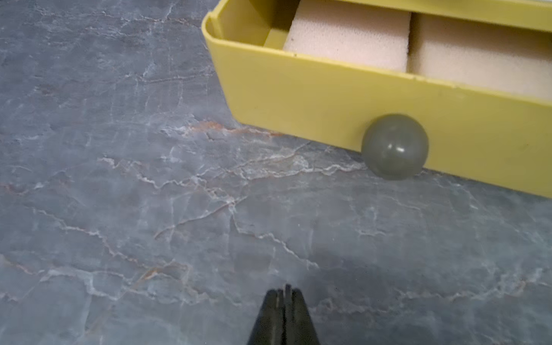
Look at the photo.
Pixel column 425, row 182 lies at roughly 14.7 cm from the camera.
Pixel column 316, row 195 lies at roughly 14.9 cm from the camera.
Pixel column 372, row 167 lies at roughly 12.0 cm from the camera.
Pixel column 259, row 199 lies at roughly 15.0 cm from the camera.
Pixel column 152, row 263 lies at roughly 14.1 cm from the camera.
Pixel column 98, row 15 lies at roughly 22.9 cm from the camera.
